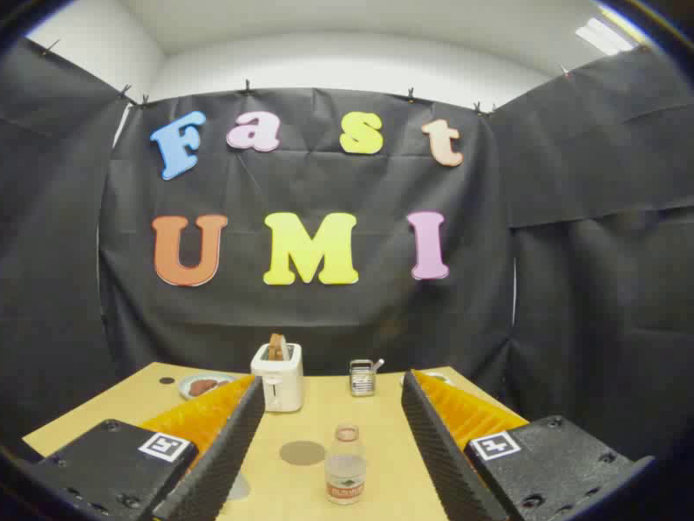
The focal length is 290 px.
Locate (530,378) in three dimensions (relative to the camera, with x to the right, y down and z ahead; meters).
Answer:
(0.794, 0.565, 0.937)

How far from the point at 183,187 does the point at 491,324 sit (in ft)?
4.71

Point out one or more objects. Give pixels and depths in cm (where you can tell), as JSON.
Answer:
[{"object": "round grey-brown coaster", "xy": [302, 452], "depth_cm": 44.1}, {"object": "white toaster", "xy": [280, 380], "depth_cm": 61.6}, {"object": "wooden table", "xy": [377, 502]}, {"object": "small shiny cup", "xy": [363, 377], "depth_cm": 73.8}, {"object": "small clear bottle", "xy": [345, 467]}, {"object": "plate", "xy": [185, 387], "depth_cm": 65.0}]

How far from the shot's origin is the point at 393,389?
29.23 inches

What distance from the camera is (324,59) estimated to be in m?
1.14

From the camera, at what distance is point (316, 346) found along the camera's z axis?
0.98 meters

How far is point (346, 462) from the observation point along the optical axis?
27.1cm

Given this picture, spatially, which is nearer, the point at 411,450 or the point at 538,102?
the point at 411,450

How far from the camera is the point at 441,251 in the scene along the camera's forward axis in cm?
109.1

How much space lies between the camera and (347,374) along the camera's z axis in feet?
3.23

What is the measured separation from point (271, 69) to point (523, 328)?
72.34 inches

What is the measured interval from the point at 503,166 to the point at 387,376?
1.17m

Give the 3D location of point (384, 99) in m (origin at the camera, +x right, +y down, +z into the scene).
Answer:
(0.187, -0.884, 1.155)

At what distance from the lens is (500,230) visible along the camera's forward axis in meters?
1.13

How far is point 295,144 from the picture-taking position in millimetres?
1068

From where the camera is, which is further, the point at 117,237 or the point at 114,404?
the point at 117,237

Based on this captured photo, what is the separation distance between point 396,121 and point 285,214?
707 mm

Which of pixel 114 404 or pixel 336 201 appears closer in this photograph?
pixel 114 404
